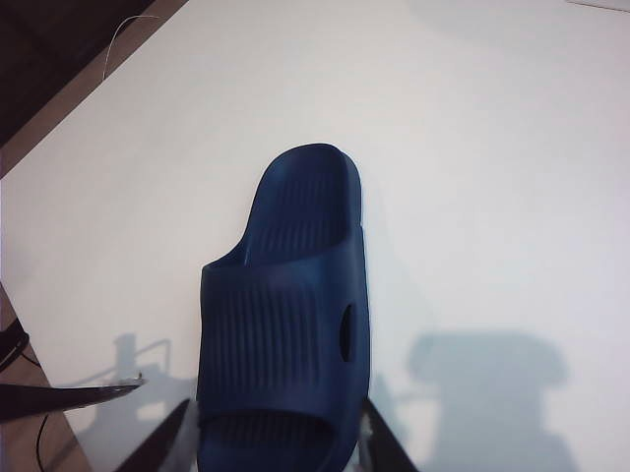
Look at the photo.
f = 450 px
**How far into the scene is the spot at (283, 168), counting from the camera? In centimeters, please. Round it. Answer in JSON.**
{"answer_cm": 39}

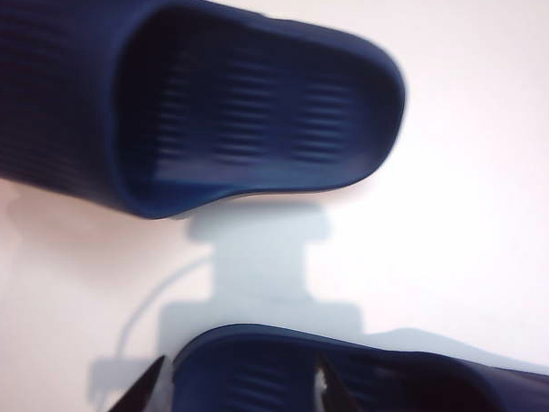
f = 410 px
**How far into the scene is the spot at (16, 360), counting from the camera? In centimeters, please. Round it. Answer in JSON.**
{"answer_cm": 24}

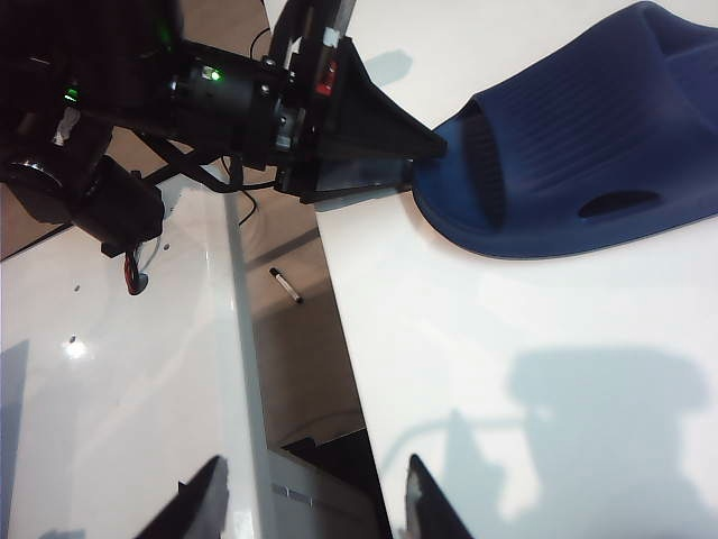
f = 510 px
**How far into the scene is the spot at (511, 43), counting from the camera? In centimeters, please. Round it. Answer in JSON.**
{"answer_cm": 38}

